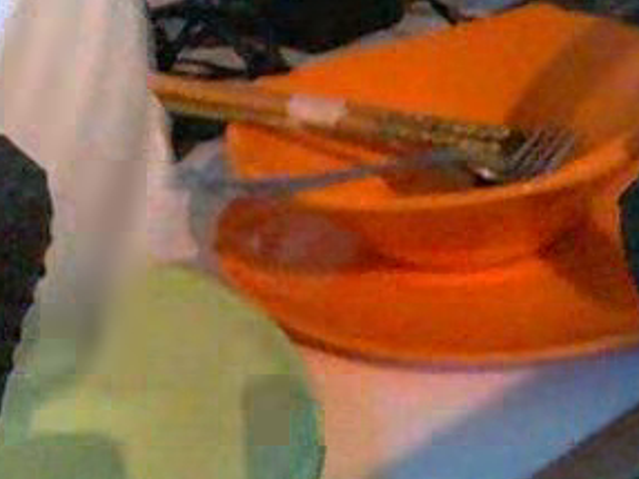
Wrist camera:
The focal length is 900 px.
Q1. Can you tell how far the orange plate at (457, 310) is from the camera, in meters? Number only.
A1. 0.325

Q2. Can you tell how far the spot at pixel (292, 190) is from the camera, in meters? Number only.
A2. 0.309

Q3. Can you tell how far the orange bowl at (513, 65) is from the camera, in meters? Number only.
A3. 0.418

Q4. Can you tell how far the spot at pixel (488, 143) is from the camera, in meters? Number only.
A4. 0.395

